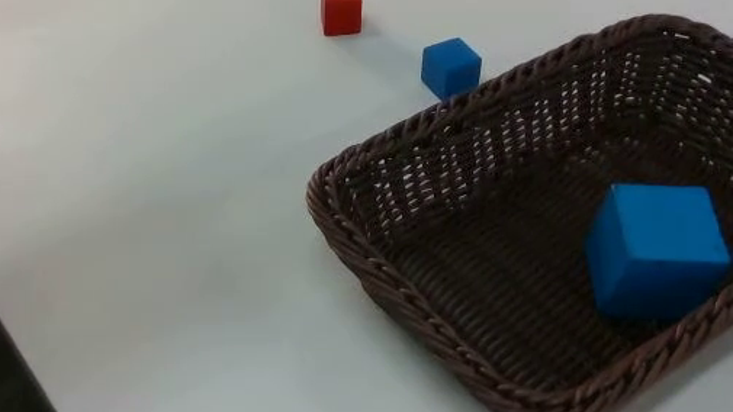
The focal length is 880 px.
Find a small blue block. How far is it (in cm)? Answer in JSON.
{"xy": [450, 70], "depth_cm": 60.2}
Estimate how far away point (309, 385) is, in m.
0.46
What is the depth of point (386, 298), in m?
0.43
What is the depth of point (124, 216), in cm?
55.2
